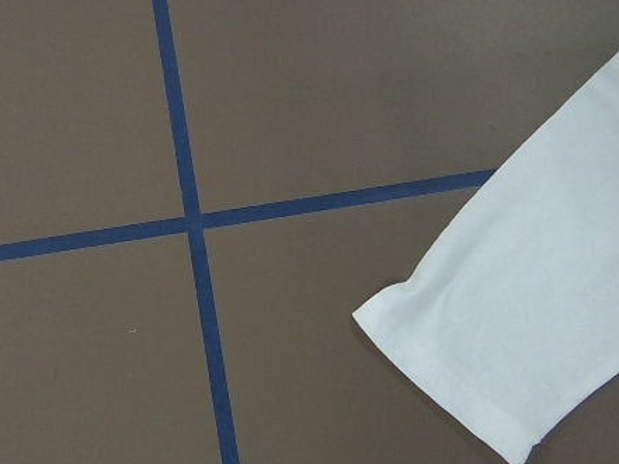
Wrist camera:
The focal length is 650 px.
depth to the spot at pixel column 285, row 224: 41.3 cm
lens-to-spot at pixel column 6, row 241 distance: 38.6 cm
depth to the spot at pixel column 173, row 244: 40.0 cm
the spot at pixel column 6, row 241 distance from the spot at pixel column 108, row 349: 9.2 cm
